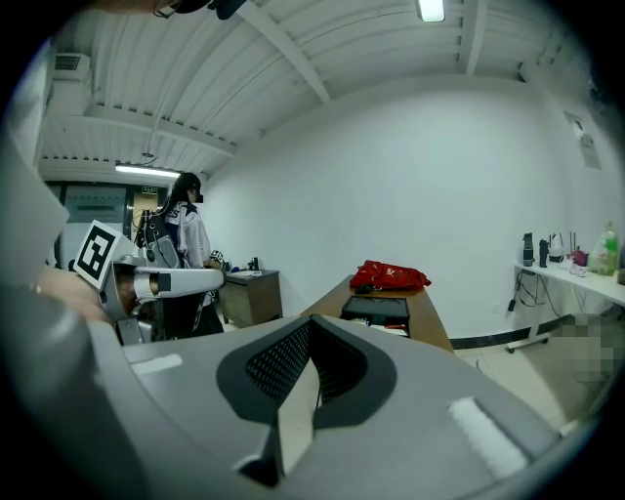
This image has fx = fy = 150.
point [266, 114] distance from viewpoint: 1.57 metres
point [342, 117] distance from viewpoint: 1.28 metres
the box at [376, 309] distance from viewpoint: 0.51 metres
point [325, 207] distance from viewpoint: 1.45 metres
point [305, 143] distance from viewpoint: 1.52 metres
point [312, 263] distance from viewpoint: 1.57 metres
